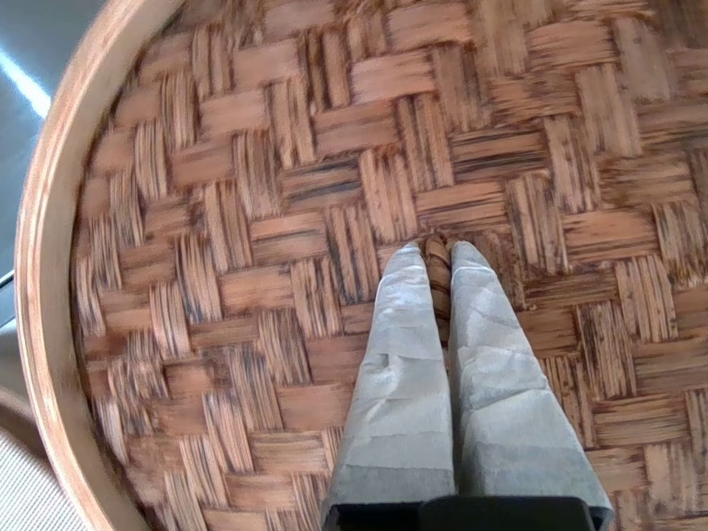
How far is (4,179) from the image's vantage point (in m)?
0.370

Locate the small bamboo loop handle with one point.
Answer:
(438, 273)

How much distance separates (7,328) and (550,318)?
0.370m

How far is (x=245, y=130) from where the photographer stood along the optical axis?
194 millimetres

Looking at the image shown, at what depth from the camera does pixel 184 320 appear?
20.2cm

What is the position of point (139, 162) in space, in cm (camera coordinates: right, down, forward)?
(-9.0, -4.3, 20.9)

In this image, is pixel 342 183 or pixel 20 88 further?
pixel 20 88

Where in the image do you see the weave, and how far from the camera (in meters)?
(585, 184), 0.159 meters

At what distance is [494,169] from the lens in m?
0.168

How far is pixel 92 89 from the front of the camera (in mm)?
201

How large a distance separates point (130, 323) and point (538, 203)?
0.172m

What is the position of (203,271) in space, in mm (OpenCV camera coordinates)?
(-61, 2, 200)

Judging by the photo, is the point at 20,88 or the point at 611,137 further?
the point at 20,88

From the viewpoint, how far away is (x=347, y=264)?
18.3 centimetres

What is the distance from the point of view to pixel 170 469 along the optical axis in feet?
0.667

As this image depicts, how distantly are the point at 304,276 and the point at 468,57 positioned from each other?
101mm

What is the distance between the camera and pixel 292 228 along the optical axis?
19.0 cm
